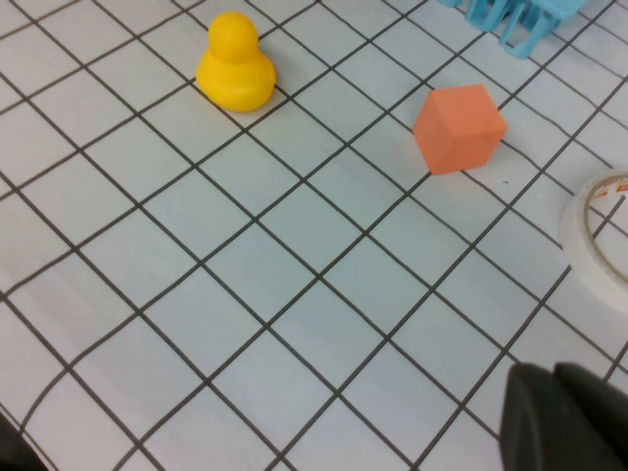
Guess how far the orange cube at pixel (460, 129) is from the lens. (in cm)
34.5 cm

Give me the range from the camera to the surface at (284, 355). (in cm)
30.0 cm

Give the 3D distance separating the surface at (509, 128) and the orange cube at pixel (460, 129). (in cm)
7.7 cm

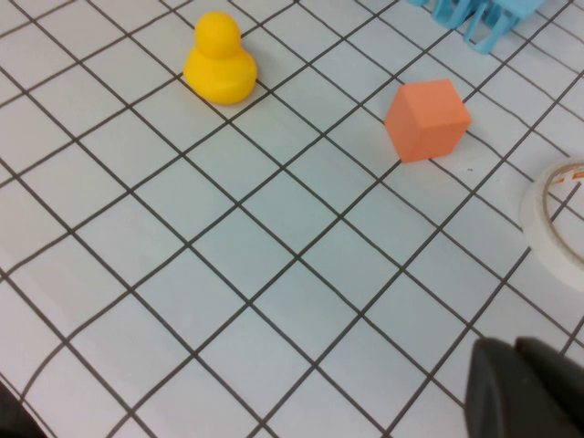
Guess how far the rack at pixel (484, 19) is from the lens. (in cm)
45.4 cm

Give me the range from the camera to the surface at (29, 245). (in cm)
30.6 cm

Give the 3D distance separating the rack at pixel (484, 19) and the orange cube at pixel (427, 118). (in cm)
16.5 cm

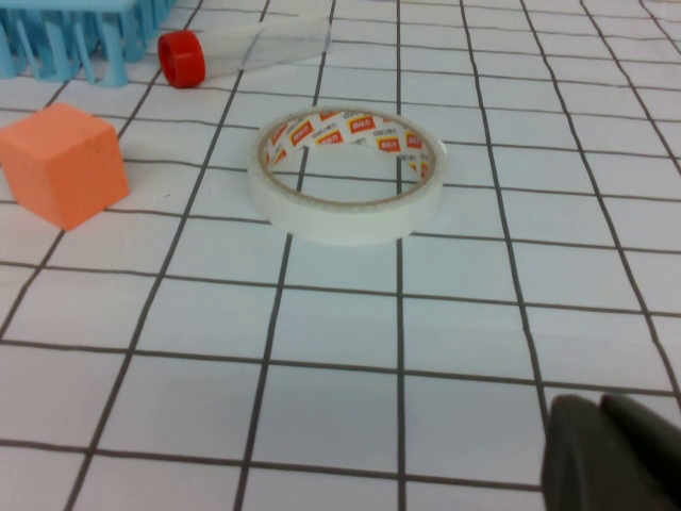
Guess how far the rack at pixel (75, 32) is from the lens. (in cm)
37.2 cm

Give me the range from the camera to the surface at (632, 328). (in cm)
26.4 cm

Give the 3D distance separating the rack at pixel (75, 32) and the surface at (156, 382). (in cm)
24.2 cm

